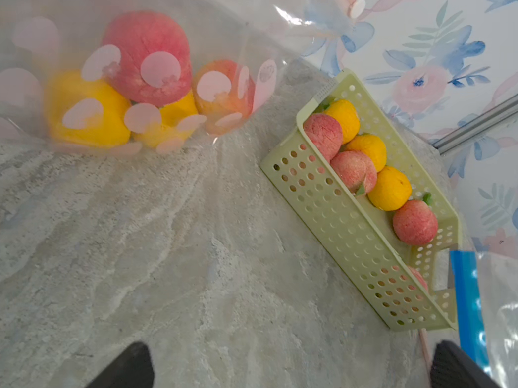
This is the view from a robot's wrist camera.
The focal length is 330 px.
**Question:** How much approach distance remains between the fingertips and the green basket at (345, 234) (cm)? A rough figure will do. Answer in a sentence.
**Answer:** The green basket at (345, 234) lies ahead of the gripper tips, along the gripper axis, by 24 cm.

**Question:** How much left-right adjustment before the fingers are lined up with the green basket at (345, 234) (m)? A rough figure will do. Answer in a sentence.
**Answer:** With respect to the gripper tips, the lateral displacement of the green basket at (345, 234) is 0.06 m to the right.

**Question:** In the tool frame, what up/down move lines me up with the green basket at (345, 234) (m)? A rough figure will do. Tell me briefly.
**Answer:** It's 0.15 m down.

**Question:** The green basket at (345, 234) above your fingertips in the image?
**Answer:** Yes.

